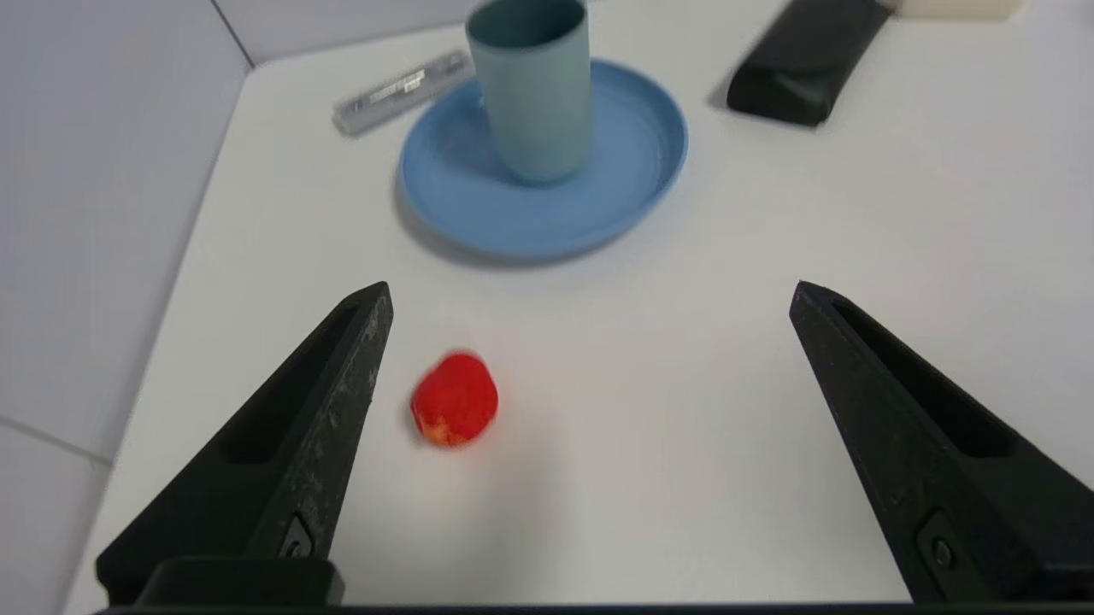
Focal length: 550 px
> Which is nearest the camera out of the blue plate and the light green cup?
The light green cup is closer to the camera.
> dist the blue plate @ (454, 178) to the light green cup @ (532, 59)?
Estimated: 13.0 cm.
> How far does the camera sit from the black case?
That's 37.4 cm.
